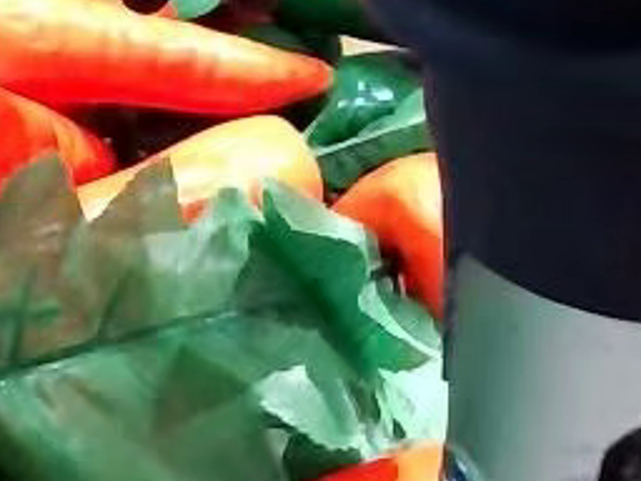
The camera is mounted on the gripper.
How far does the camera sit from the point at (299,339), in centimetres? Roughly is fine. Spell it out.
Twelve centimetres
Depth of the point at (146,239) from the viewer, in centimetres? Roughly is fine. Spell it out.
Eleven centimetres
Could you estimate how far the point at (194,454) is from the camera, in centimetres? Roughly is fine. Spell it out.
Eleven centimetres
how far away is the point at (451,71) from the camera in this shot
[centimetres] Roughly is fine. Spell it out.
Six centimetres
What distance separates the point at (579,194) from the camera, in centimetres? Roughly is fine. Spell it out.
Six centimetres
Estimate the camera's range to the point at (216,387). [centimetres] Roughly is fine. Spell it out.
Eleven centimetres
how far between the point at (299,339) and the point at (469,46)
[centimetres] Roughly is fine. Spell it out.
Seven centimetres
